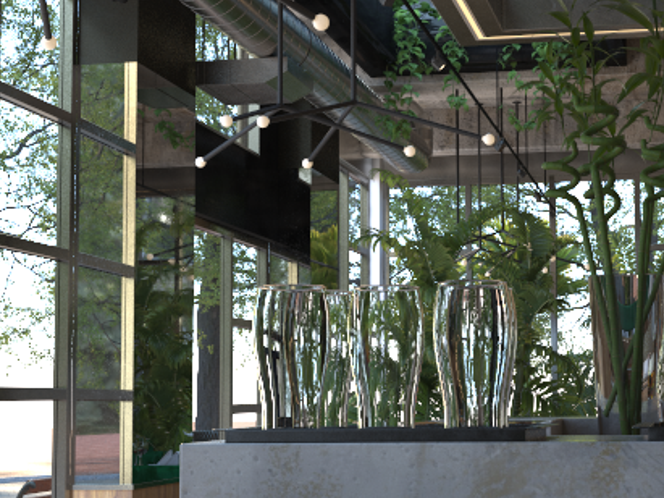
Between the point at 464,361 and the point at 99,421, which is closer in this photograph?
the point at 464,361

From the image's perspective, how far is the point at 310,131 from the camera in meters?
12.6

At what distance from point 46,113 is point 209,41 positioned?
296 centimetres

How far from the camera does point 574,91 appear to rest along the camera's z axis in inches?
156

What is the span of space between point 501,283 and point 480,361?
107 mm

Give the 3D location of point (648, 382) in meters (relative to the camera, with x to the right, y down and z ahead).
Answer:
(0.80, 0.34, 3.59)

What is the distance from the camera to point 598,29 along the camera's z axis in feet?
13.4

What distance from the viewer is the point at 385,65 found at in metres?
12.1

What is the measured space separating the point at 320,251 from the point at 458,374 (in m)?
11.0

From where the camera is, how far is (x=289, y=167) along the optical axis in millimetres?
12600

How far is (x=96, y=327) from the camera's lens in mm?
8589

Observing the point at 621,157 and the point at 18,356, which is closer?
the point at 18,356

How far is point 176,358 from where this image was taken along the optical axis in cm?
921

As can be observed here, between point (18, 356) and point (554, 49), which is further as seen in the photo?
point (554, 49)

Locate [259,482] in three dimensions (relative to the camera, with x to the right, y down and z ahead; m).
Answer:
(-0.09, 0.30, 1.86)

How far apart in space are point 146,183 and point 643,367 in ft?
18.3

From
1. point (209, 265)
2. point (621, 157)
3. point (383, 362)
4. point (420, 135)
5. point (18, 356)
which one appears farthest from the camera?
point (621, 157)

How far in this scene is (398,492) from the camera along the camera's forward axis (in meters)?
1.81

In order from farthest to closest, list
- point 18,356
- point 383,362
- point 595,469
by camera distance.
point 18,356 → point 383,362 → point 595,469

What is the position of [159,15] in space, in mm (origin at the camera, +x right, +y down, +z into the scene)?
(-1069, -1452, 9073)

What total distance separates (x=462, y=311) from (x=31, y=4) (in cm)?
694

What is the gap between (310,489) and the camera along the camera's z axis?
6.04 ft

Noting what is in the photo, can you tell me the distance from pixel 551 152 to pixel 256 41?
25.2 ft
